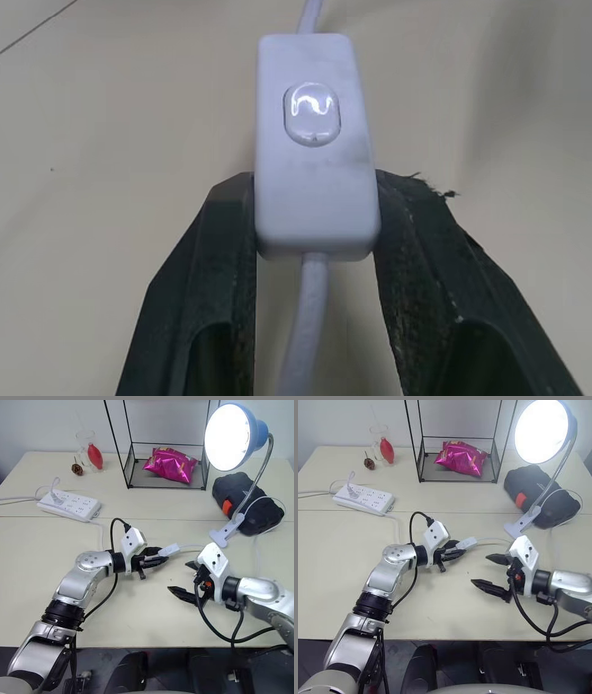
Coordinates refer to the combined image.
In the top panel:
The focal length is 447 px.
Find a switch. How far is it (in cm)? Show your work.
Position in the image: (314, 144)
Opposite edges: (256, 149), (370, 146)
Size in pixels = sqrt((370 - 256)^2 + (149 - 146)^2) = 114 px
Real size ≈ 2.2 cm
Distance = focal length * real size / size in pixels = 447 * 2.2 / 114 = 8.6 cm
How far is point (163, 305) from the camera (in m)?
0.062
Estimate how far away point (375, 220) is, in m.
0.080
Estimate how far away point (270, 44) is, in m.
0.101
